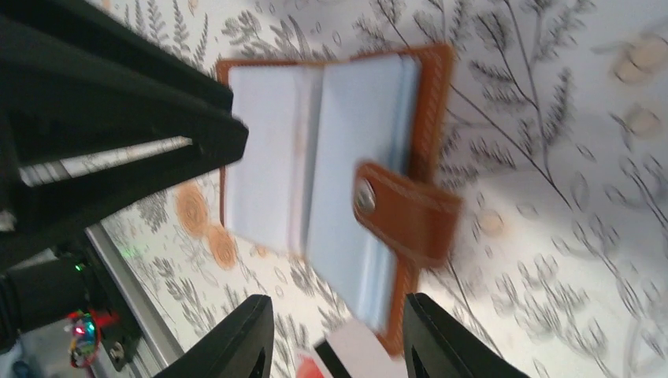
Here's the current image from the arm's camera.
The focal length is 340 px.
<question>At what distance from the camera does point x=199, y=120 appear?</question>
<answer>3.9 inches.</answer>
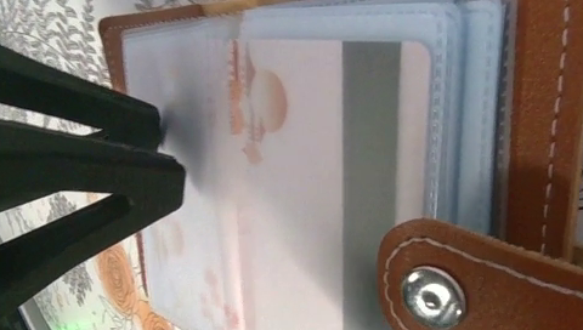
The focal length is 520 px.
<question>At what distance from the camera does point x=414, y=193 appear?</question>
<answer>3.4 inches.</answer>
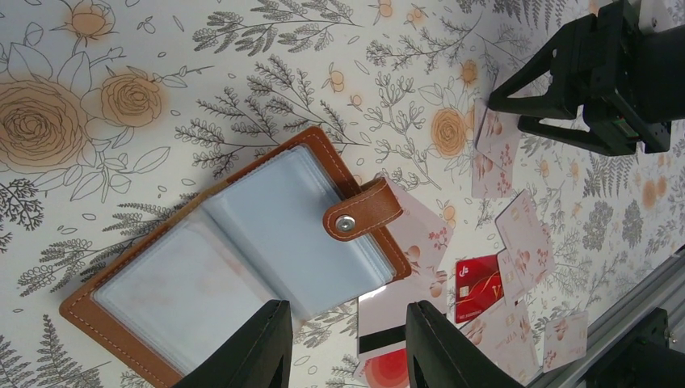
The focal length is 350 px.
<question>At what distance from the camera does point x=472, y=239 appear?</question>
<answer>11.9 inches.</answer>
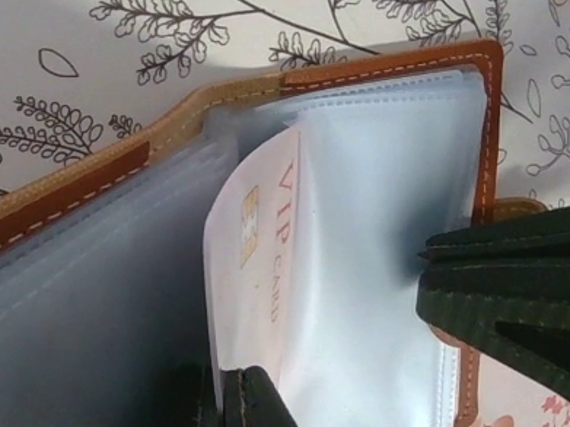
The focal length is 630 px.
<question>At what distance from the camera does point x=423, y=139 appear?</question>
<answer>5.4 inches.</answer>
